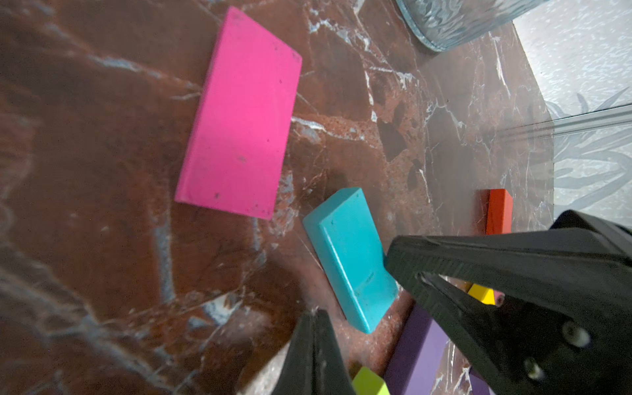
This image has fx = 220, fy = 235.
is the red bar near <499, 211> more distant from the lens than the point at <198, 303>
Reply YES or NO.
YES
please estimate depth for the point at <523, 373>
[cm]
8.8cm
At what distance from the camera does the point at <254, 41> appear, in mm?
74mm
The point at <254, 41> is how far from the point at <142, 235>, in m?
0.068m
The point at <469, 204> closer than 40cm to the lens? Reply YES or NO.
YES
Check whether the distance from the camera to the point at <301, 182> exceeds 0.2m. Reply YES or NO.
NO
